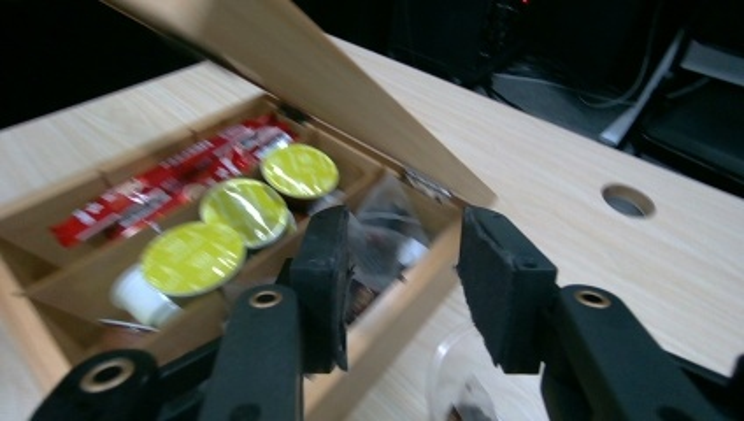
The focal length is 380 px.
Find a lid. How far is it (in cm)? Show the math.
Position in the image: (192, 258)
Endpoints: (143, 259), (243, 259)
Apparent size = 243 - 143 = 100 px
Actual size: about 5.3 cm
Depth = focal length * actual size / apparent size = 380 * 5.3 / 100 = 20.1 cm
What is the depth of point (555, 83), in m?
1.918
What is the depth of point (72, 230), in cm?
22.4
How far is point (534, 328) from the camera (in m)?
0.074
